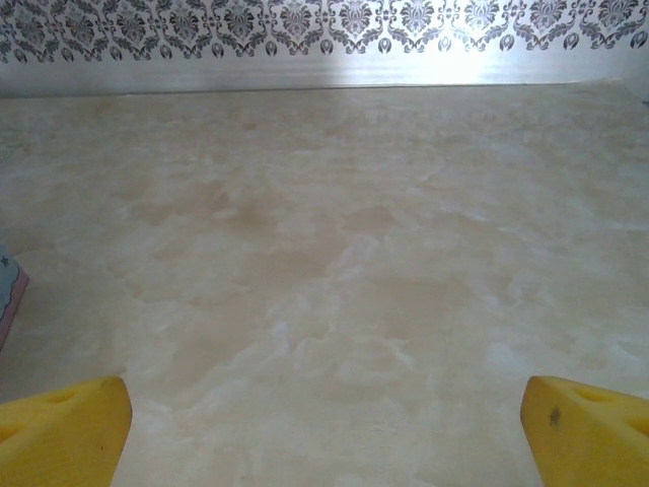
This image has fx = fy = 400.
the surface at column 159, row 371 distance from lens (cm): 20.1
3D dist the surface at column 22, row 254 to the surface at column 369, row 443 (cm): 26.2
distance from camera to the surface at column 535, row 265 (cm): 23.6
